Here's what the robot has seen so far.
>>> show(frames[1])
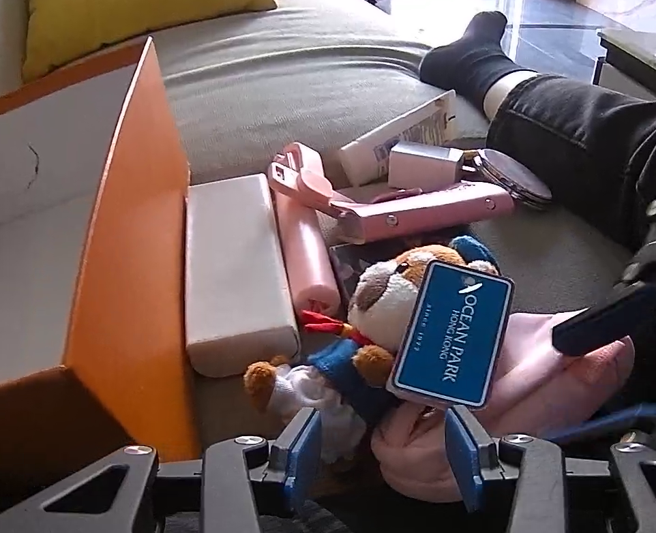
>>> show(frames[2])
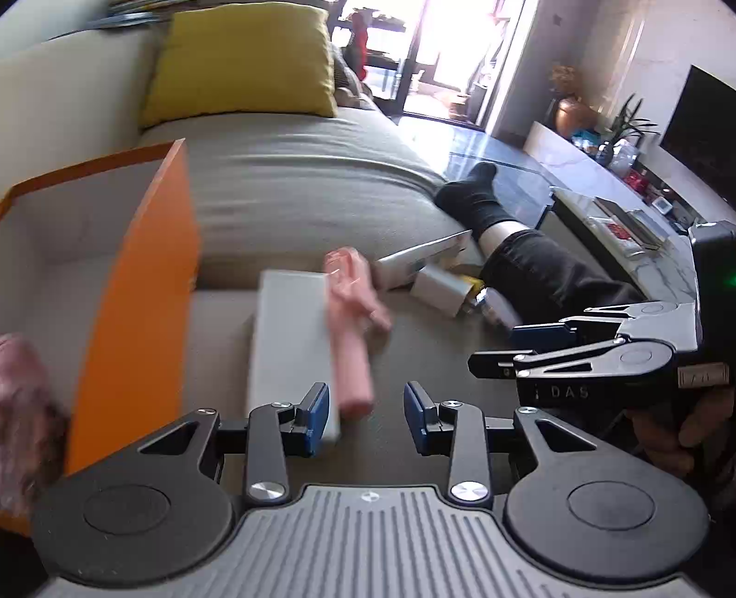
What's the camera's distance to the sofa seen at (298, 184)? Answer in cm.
The picture puts the sofa seen at (298, 184) at a depth of 41.9cm.
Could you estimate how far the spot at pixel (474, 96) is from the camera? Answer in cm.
Along the camera's viewing axis, the spot at pixel (474, 96) is 229.7cm out.
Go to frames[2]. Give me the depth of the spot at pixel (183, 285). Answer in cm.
The estimated depth of the spot at pixel (183, 285) from the camera is 23.8cm.
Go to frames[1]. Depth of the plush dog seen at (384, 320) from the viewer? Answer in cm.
Relative to the camera, the plush dog seen at (384, 320) sits at a depth of 21.4cm.
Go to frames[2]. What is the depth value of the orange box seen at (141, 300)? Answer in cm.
Measured from the camera, the orange box seen at (141, 300) is 15.4cm away.
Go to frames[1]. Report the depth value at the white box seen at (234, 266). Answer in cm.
The picture puts the white box seen at (234, 266) at a depth of 29.0cm.
